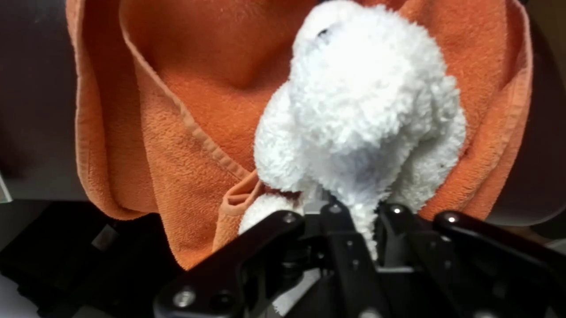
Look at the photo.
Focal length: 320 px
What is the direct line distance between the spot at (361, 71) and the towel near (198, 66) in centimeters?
Approx. 12.2 centimeters.
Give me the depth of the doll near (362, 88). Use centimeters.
Approx. 12.6 centimeters.
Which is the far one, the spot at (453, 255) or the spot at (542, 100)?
The spot at (542, 100).
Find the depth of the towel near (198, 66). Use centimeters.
Approx. 21.0 centimeters.
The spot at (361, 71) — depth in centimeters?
Approx. 12.7 centimeters.
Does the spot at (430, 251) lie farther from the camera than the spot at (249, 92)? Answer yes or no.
No.
